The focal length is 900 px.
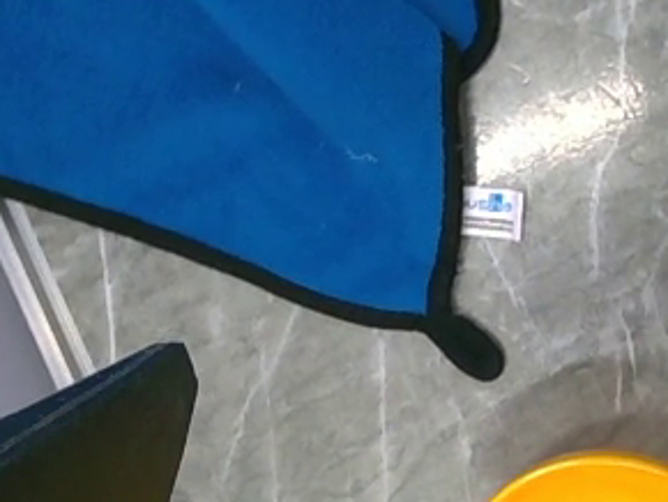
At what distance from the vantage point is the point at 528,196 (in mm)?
356

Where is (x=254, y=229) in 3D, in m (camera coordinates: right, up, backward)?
(-0.032, 0.009, -0.392)

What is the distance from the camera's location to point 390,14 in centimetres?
34.5

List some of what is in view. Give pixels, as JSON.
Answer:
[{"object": "blue cloth", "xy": [180, 3]}]

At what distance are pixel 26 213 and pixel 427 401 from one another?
7.94 inches

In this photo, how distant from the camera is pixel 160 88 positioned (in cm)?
39.8

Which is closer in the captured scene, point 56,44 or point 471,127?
point 471,127

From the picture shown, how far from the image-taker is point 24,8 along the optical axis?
0.41 metres

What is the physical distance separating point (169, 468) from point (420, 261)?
22.8 cm

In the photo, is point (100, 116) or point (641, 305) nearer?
point (641, 305)

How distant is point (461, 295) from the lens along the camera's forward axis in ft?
1.21

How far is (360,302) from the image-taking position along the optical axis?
1.241ft

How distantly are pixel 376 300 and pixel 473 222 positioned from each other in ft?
0.17

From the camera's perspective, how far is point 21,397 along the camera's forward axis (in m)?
0.45

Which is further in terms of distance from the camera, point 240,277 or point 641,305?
point 240,277

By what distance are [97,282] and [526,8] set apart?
0.733ft

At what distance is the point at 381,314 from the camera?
14.79 inches

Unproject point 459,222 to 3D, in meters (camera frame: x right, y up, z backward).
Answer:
(0.050, 0.011, -0.356)
